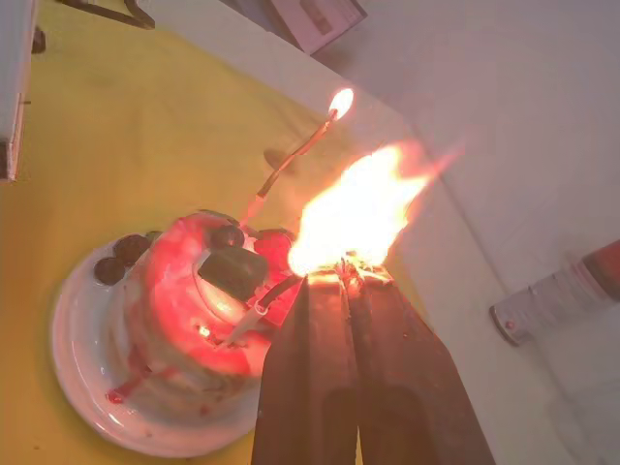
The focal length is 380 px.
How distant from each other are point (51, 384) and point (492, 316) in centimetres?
51.8

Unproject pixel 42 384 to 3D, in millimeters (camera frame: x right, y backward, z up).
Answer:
(-115, -161, -66)

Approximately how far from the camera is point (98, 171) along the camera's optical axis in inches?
9.47

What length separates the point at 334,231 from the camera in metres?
0.102

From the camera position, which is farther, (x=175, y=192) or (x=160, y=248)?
(x=175, y=192)

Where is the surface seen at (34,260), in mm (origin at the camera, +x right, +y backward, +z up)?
(-138, -187, -15)

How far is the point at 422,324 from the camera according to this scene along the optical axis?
0.230 feet

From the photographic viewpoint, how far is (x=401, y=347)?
6.5cm

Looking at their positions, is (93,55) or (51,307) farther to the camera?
(93,55)

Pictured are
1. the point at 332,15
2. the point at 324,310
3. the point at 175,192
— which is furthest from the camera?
the point at 332,15

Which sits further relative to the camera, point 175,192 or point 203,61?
point 203,61

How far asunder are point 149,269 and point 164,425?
7.1 centimetres

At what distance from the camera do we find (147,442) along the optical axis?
163mm

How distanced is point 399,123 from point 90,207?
2.407ft

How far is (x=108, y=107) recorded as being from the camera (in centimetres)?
28.3

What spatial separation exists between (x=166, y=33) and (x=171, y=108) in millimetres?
134

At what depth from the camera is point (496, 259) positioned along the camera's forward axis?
0.653m

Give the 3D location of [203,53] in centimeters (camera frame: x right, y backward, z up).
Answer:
(-12.3, -43.3, 20.4)

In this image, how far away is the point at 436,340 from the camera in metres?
0.068

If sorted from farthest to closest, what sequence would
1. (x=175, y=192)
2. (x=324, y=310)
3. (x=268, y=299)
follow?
(x=175, y=192), (x=268, y=299), (x=324, y=310)

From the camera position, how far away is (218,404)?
16.9 cm

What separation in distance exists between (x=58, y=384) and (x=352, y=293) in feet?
0.508

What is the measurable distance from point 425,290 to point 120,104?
366mm
